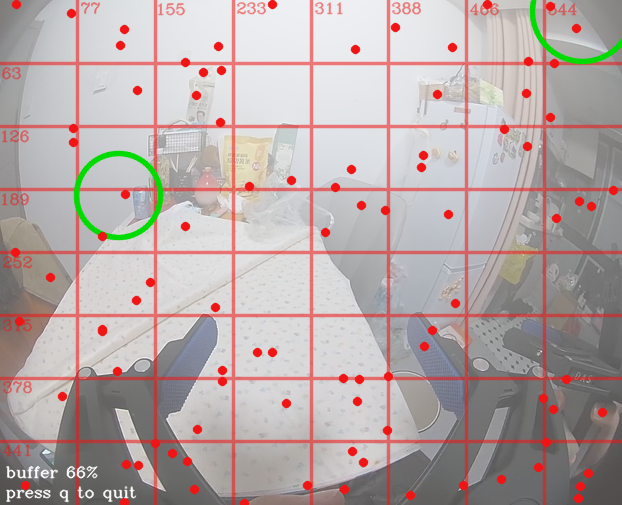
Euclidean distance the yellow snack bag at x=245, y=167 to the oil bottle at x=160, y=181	352 millimetres
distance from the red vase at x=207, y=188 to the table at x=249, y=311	609 millimetres
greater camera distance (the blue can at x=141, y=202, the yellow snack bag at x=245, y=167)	the yellow snack bag
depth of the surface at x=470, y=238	1001 millimetres
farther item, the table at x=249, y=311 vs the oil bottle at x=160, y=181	the oil bottle
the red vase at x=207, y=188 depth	839 millimetres
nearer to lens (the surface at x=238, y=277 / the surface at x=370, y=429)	the surface at x=370, y=429
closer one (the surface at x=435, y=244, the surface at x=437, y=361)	the surface at x=437, y=361
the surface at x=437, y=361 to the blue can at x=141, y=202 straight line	877 millimetres
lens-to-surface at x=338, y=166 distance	1222 millimetres
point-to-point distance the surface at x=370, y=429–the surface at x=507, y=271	1560 millimetres
